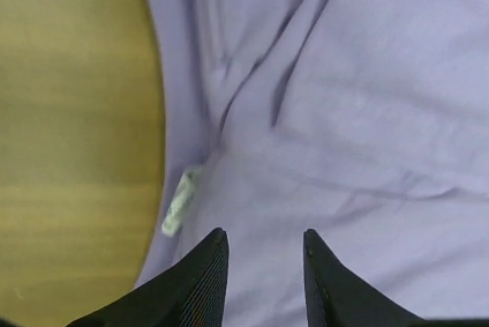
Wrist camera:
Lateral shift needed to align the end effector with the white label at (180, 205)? Close to 4 cm to the left.
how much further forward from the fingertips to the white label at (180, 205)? Still 3 cm.
